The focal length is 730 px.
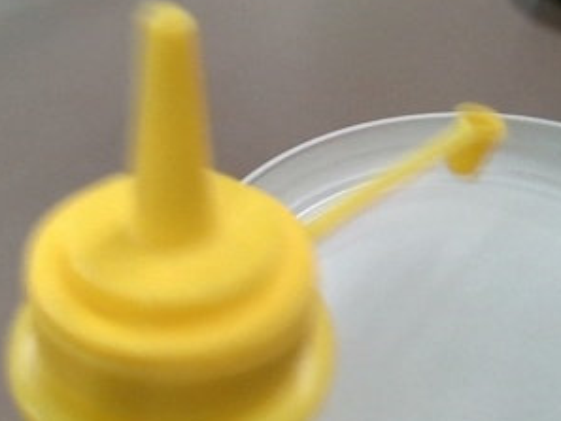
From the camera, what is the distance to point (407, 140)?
1.100 ft

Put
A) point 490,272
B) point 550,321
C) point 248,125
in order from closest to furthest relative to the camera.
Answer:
point 550,321
point 490,272
point 248,125

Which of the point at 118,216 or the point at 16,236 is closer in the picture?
the point at 118,216

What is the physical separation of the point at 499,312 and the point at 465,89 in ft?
0.561

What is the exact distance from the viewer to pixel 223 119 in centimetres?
40.8

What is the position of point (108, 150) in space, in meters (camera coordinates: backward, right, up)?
(-0.397, -0.095, 0.033)

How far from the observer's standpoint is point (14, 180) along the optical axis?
1.262 feet

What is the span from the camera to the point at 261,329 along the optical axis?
0.268ft

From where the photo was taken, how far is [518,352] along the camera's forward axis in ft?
0.823

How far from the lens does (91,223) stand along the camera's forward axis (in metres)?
0.086

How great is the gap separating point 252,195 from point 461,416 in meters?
0.166

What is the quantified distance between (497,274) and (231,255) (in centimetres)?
21.5

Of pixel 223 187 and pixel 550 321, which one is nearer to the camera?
pixel 223 187

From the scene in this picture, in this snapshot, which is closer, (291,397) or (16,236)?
(291,397)

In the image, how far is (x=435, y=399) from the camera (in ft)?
0.783

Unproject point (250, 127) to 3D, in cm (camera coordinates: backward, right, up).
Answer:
(-39.7, -1.7, 4.5)

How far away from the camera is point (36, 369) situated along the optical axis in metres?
0.084

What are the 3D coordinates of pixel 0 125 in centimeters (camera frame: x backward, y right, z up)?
(-43.6, -17.1, 5.2)

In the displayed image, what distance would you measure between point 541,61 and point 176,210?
0.375 metres

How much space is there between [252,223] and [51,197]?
302 mm

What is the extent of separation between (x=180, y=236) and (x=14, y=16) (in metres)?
0.562

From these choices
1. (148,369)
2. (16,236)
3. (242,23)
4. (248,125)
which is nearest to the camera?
(148,369)

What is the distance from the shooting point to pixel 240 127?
0.398 m
